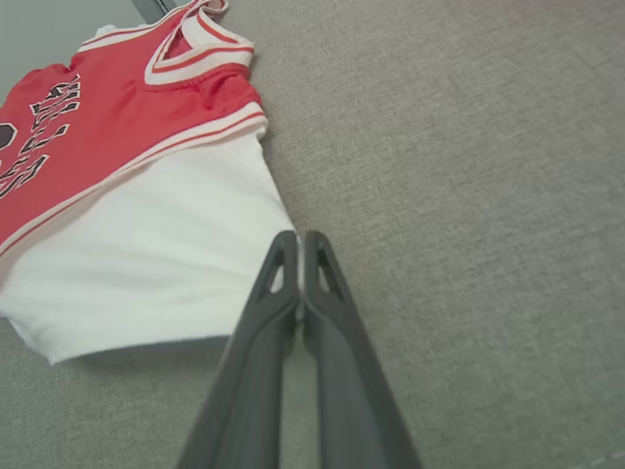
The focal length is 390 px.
What's the depth to the white sleeve at pixel column 150, row 257? Roughly is fine. Tell me briefly. -> Roughly 15 cm.
From this vantage point, how far off is point column 355, row 174? Roughly is fine. Tell me briefly. -> I'd say 16 cm.
Does the gap between the lens and point column 277, row 132 exceed 44 cm? Return a boolean. -> False
is point column 436, row 421 closer than 8 cm to the camera
Return a boolean. -> False
